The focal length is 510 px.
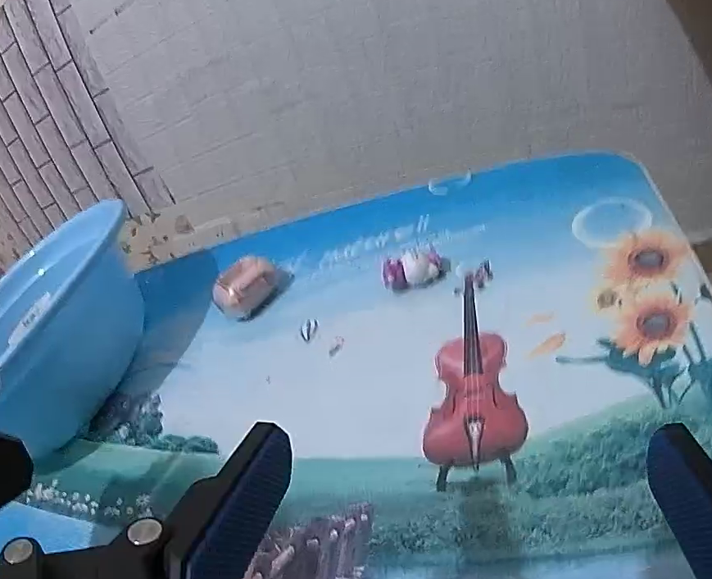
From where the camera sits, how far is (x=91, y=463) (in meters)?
0.302

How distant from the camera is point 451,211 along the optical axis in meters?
0.349

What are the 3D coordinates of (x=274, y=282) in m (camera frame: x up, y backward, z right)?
(0.005, -0.350, -0.057)

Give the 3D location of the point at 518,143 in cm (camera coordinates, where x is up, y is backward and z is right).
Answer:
(24.2, -76.9, 26.0)

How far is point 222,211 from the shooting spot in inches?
39.46

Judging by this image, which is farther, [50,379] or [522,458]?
[50,379]

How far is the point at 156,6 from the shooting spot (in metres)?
0.723

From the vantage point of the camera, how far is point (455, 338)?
0.832 feet

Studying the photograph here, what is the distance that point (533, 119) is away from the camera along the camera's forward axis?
73.3cm

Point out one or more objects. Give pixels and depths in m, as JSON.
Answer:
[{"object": "light blue basin", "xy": [56, 332], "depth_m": 0.284}, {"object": "small purple-and-white toy", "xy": [414, 270], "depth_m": 0.289}, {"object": "pink case", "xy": [245, 285], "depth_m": 0.336}]

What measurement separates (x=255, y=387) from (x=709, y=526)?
256 millimetres

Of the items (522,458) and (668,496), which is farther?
(522,458)

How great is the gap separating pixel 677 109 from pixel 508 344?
2.225 ft

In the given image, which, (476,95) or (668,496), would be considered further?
(476,95)

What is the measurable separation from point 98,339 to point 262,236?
0.575ft

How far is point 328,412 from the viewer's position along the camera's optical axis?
0.825 feet

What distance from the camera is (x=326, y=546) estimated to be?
0.193 meters
